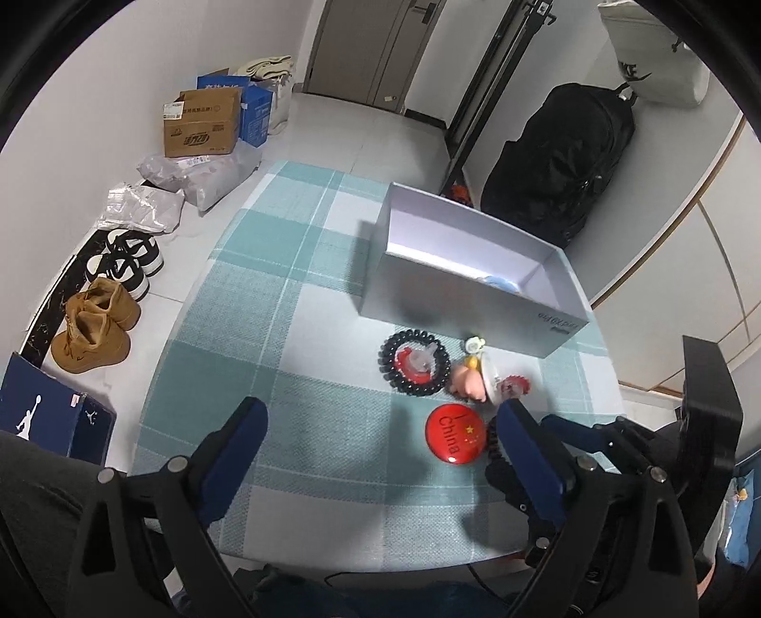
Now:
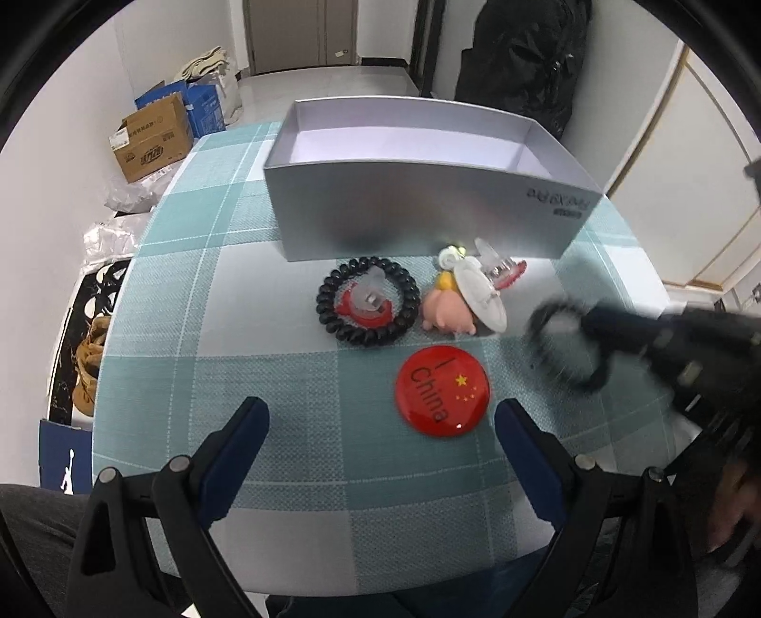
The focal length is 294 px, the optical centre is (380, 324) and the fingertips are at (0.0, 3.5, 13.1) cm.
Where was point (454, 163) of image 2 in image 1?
[497, 286]
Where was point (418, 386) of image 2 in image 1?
[442, 428]
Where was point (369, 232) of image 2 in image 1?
[424, 313]
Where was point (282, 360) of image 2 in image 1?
[351, 390]
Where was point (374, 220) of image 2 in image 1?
[431, 307]
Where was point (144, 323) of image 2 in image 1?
[223, 324]
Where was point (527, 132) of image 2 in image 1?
[548, 256]
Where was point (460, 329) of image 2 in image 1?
[476, 398]
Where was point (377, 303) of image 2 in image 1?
[426, 368]
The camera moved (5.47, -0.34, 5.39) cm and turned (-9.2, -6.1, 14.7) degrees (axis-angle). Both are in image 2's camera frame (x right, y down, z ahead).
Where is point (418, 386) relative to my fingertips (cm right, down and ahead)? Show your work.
In image 1: (442, 428)
Lens distortion: too large to triangulate
Depth: about 12.5 cm
Right of the camera = (x - centre x) * depth / focal length = (418 - 380) * 12.5 / 294 = 1.6 cm
Down from the camera = (y - centre y) * depth / focal length = (386 - 324) * 12.5 / 294 = 2.6 cm
From the fingertips = (right, down, depth) - fingertips = (1.6, 2.6, 12.5) - (0.0, 3.5, 13.1) = (1.6, -0.9, -0.6) cm
Between the fingers? yes
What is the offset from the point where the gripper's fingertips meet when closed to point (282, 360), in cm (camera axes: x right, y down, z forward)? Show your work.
In image 1: (351, 390)
Lens distortion: small
Without the rotation = (351, 390) rotated by (9.2, 6.1, -14.7) degrees = (394, 343)
Shift in x = 394 - 282 = 112 px
Pixels from centre = 394 - 380 = 14 px
Depth = (focal length * move right - pixels from centre * move ahead) / shift = (294 * 5.47 - 14 * 5.39) / 112 = (1608.18 - 75.46) / 112 = 1532.72 / 112 = 13.7 cm
Right of the camera: about -4.8 cm
Down from the camera: about 1.8 cm
From the fingertips = (right, down, depth) - fingertips = (-4.8, 1.8, 13.7) - (0.0, 3.5, 13.1) = (-4.8, -1.7, 0.6) cm
Between the fingers? maybe
